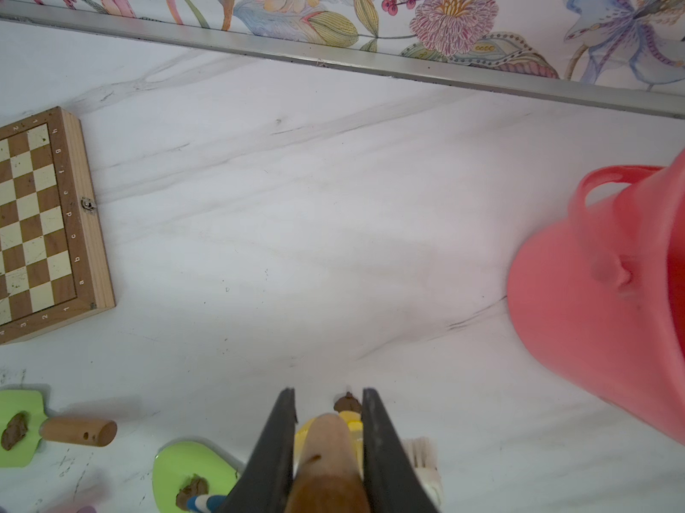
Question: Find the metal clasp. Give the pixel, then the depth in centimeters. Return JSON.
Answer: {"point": [88, 205], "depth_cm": 31.9}

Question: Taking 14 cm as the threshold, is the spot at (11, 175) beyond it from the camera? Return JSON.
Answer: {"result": true}

